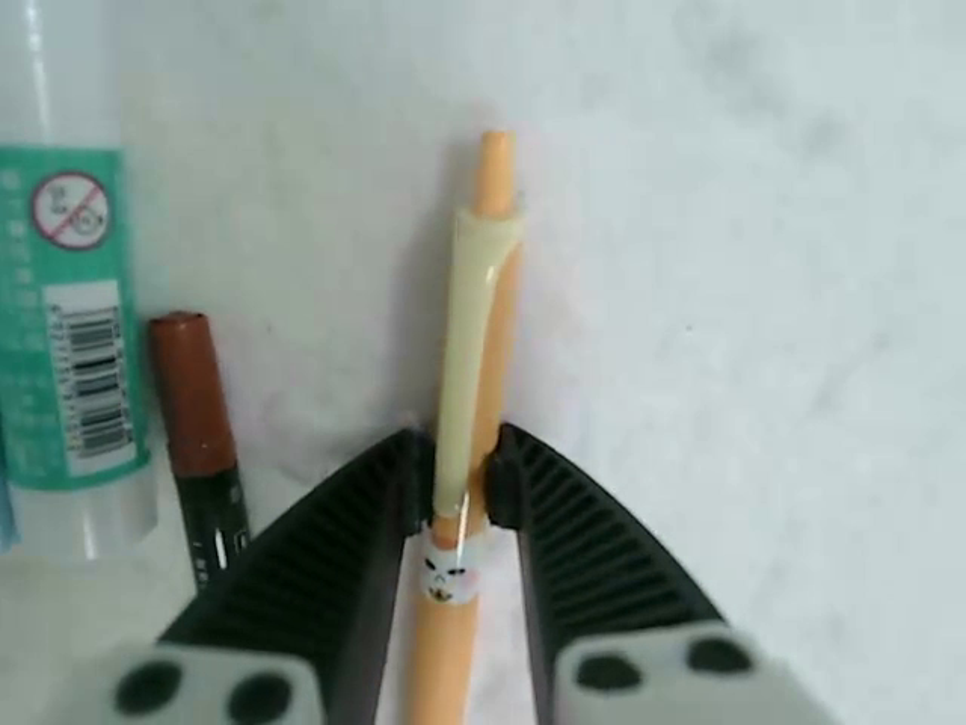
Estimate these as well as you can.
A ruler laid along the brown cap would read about 0.03 m.
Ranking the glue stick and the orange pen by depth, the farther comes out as the orange pen.
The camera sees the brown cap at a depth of 0.12 m.
